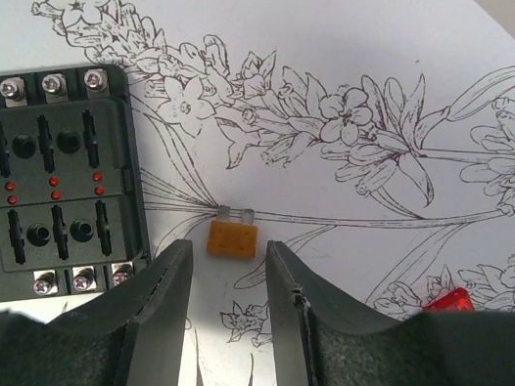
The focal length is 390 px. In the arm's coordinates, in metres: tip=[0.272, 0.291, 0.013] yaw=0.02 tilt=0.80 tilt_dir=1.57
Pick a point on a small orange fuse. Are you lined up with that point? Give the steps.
Small orange fuse: pixel (230, 239)
Going straight down, the gripper lands at: (220, 249)
Offset right in the picture ≈ 0.004 m
Offset up in the picture ≈ 0.004 m
Picture right, in the arm's axes = (cos(yaw), sin(yaw)) = (cos(0.02), sin(0.02)) = (1.000, 0.020)
Picture up, in the arm's axes = (-sin(yaw), cos(yaw)) = (-0.020, 1.000)
Move = offset right · picture right + offset up · picture up = 0.004 · (1.000, 0.020) + 0.004 · (-0.020, 1.000) = (0.004, 0.004) m
Goal = tip + move = (0.272, 0.291) + (0.004, 0.004) = (0.276, 0.295) m
Length of the move = √(0.004² + 0.004²) = 0.006 m
Lined up (within 0.02 m)? 0.006 < 0.02, so yes
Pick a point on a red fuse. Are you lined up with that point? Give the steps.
Red fuse: pixel (457, 301)
Going straight down, the gripper lands at: (220, 249)
Offset right in the picture ≈ 0.097 m
Offset up in the picture ≈ -0.023 m
Picture right, in the arm's axes = (cos(yaw), sin(yaw)) = (cos(0.02), sin(0.02)) = (1.000, 0.020)
Picture up, in the arm's axes = (-sin(yaw), cos(yaw)) = (-0.020, 1.000)
Move = offset right · picture right + offset up · picture up = 0.097 · (1.000, 0.020) + (-0.023) · (-0.020, 1.000) = (0.097, -0.021) m
Goal = tip + move = (0.272, 0.291) + (0.097, -0.021) = (0.369, 0.270) m
Length of the move = √(0.097² + (-0.021)²) = 0.099 m
Lined up (within 0.02 m)? 0.099 ≥ 0.02, so no
